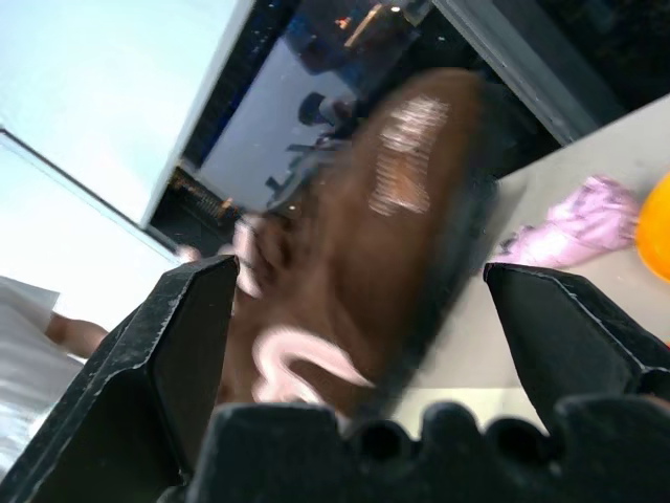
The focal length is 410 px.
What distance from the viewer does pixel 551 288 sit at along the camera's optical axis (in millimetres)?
76

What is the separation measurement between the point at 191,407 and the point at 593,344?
0.065 metres

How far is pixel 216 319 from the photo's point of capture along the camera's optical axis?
83 mm

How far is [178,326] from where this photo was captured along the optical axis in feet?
0.212

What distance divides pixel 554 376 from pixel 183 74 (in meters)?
1.200

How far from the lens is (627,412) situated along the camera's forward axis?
0.051 meters

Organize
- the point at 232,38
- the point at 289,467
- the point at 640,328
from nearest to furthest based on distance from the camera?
the point at 289,467 < the point at 640,328 < the point at 232,38

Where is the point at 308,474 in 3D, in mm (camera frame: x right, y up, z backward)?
(-2, -23, -43)

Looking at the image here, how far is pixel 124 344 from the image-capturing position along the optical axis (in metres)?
0.061

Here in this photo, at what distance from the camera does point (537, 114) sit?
746 mm

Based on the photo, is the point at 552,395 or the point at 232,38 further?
the point at 232,38

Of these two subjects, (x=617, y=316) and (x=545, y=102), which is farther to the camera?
(x=545, y=102)

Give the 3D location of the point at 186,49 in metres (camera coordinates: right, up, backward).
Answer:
(-0.357, 0.499, -1.024)

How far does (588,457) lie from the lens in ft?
0.153

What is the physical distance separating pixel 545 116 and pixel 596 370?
80.7cm

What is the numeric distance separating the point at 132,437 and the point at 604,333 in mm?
73

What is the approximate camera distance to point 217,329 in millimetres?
83
